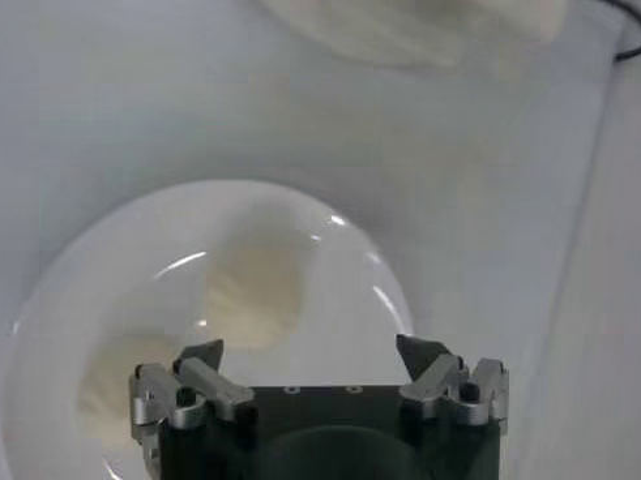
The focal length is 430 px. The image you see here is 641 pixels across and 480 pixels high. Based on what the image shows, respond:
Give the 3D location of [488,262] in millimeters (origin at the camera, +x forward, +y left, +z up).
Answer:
(419, -160, -22)

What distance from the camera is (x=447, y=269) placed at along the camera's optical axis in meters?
0.40

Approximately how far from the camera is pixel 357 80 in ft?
1.19

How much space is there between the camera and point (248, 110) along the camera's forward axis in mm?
332

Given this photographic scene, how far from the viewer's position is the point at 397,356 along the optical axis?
375 mm

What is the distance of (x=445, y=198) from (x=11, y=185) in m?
0.34

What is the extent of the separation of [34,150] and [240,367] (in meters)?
0.22

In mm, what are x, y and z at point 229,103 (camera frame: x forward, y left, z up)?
(326, 70, 104)

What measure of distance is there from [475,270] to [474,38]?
0.21m

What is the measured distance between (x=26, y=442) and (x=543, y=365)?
46.3 cm

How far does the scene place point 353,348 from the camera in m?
0.37

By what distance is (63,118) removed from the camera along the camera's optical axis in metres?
0.29

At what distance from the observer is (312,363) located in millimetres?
357

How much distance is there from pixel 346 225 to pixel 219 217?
0.10m

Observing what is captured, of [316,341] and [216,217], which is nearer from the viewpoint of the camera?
[216,217]

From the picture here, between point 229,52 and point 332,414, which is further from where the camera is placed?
point 229,52

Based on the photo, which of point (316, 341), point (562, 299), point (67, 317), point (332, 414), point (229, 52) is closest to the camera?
point (332, 414)

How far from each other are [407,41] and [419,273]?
202 millimetres

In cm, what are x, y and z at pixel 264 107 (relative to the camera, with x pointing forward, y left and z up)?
(33.6, 4.4, 10.3)

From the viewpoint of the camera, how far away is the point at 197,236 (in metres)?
0.31

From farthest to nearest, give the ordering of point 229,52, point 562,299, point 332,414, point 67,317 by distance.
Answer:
point 562,299, point 229,52, point 67,317, point 332,414

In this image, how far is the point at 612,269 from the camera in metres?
0.43
